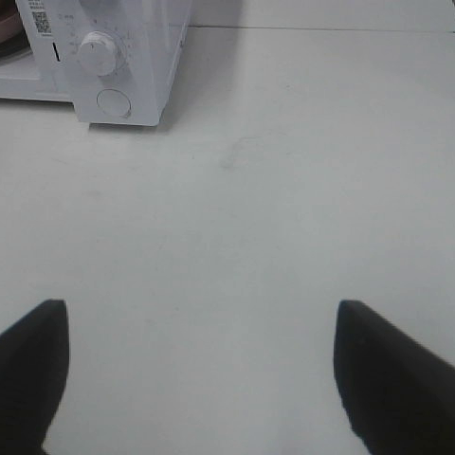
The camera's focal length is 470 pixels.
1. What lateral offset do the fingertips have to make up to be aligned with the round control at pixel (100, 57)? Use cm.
8.8 cm left
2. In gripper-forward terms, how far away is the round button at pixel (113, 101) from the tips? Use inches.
16.3 in
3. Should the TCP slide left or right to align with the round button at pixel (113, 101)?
left
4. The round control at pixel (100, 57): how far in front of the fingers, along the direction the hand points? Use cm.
36.9 cm
